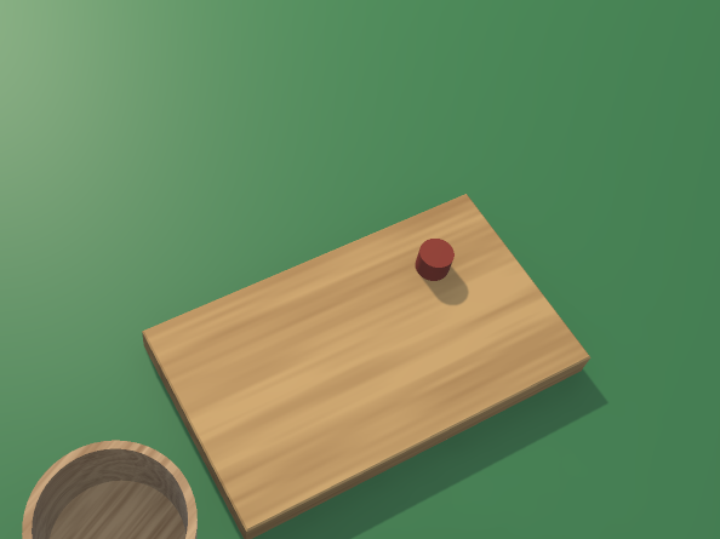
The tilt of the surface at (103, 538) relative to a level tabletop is 0 deg.
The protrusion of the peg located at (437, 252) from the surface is 0.7cm.
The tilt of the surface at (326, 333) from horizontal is 0 deg.
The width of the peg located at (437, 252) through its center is 1.0cm.
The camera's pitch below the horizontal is 57 deg.
